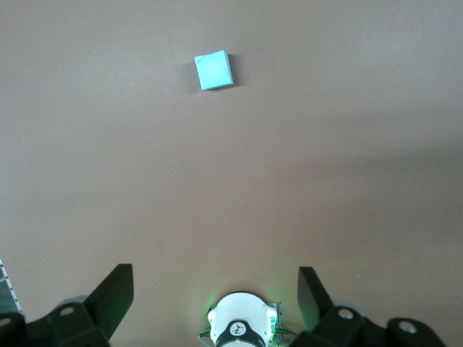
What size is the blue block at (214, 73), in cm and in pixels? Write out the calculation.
Real size ~ 6.3 cm
Opposite edges: (210, 53), (218, 87)
Size in pixels = sqrt((218 - 210)**2 + (87 - 53)**2) = 35 px
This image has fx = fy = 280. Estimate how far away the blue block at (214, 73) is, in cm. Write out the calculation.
Depth = focal length * real size / size in pixels = 280 * 6.3 / 35 = 50.4 cm
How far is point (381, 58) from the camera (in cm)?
56.3
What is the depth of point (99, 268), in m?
0.759
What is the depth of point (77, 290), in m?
0.785
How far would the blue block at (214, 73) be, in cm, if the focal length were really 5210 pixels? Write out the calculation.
Depth = focal length * real size / size in pixels = 5210 * 6.3 / 35 = 937.8 cm
